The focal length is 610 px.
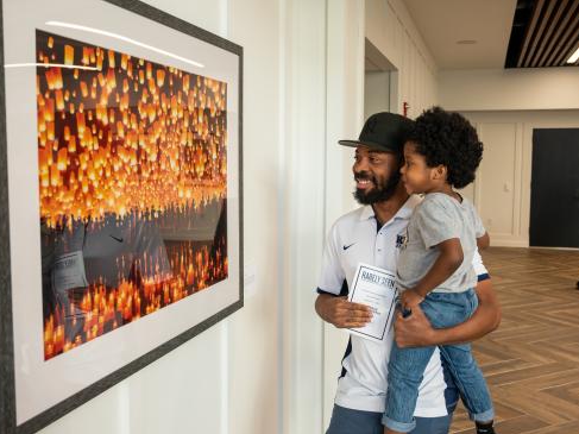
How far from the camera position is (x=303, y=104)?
290 centimetres

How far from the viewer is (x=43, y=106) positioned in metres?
1.09

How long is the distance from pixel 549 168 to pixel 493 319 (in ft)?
38.4

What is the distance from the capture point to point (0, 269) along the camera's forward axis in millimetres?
991

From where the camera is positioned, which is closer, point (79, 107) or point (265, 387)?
point (79, 107)

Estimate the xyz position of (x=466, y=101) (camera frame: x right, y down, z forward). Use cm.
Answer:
(352, -229, 1223)

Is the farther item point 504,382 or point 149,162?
point 504,382

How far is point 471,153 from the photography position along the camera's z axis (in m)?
2.04

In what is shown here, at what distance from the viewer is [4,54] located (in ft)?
3.24

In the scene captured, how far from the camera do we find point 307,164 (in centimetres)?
293

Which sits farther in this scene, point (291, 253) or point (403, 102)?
point (403, 102)

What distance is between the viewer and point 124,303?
137cm

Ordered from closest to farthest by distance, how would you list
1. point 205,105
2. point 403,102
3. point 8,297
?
1. point 8,297
2. point 205,105
3. point 403,102

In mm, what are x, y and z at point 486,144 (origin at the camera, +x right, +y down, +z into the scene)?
(4172, -1535, 13022)

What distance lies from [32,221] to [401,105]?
6292 mm

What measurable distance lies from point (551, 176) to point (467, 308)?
1176 cm

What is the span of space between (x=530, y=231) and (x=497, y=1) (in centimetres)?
703

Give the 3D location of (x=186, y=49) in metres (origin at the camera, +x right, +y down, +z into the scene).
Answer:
(-0.28, -0.45, 1.63)

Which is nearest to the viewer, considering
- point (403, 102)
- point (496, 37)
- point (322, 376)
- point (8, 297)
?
point (8, 297)

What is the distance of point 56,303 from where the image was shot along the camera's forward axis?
1.14 metres

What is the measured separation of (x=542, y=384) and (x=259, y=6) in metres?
3.78

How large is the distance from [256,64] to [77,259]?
129cm

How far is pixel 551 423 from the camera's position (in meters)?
3.99
